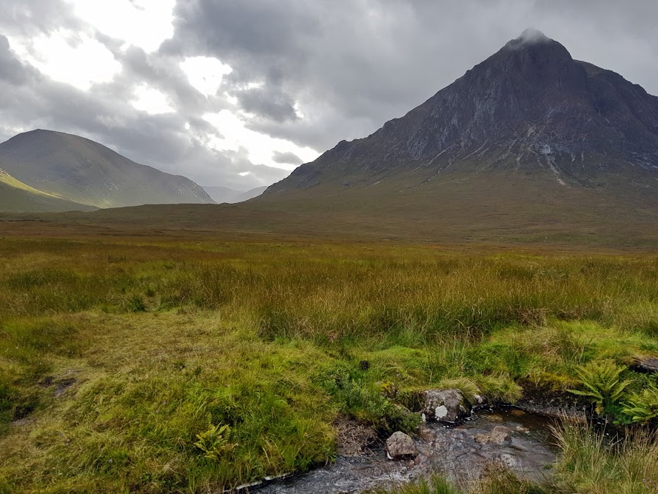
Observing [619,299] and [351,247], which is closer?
[619,299]

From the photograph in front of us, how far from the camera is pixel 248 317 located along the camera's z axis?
7.13 metres

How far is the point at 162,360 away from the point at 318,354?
241cm

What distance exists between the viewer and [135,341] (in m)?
6.29

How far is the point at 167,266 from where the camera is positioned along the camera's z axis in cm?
1431

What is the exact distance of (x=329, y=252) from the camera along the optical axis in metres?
25.7

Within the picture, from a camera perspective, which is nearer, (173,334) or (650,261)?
(173,334)

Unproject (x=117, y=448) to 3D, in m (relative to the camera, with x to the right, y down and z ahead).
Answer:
(-2.11, 2.02, 3.44)

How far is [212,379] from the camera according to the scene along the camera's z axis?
451cm

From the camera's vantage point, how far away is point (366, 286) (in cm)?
907

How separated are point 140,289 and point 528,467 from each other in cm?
1042

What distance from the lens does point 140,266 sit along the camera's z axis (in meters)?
14.1

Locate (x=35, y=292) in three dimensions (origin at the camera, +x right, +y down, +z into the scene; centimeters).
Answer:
(-771, 120, 913)

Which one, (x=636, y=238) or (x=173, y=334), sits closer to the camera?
(x=173, y=334)

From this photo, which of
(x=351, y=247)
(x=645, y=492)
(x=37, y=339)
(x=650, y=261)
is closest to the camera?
(x=645, y=492)

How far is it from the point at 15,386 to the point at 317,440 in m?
4.12

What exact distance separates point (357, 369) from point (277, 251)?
20.1 m

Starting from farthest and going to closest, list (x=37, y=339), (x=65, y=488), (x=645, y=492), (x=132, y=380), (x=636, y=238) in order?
(x=636, y=238)
(x=37, y=339)
(x=132, y=380)
(x=65, y=488)
(x=645, y=492)

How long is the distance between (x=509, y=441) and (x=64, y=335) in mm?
7451

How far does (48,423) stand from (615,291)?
11458mm

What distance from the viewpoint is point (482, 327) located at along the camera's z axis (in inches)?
275

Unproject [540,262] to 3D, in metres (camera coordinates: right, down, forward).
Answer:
(11.07, 0.83, 17.27)

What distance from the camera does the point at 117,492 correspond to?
3031 mm
